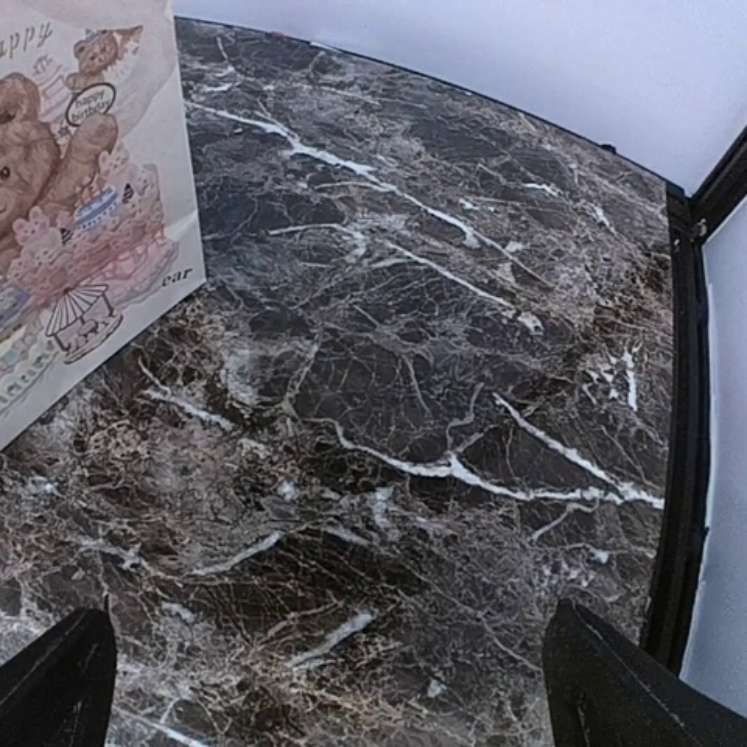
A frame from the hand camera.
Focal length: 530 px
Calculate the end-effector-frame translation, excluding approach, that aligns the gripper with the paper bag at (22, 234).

103mm to the left; 63mm up

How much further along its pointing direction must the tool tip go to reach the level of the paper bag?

97mm

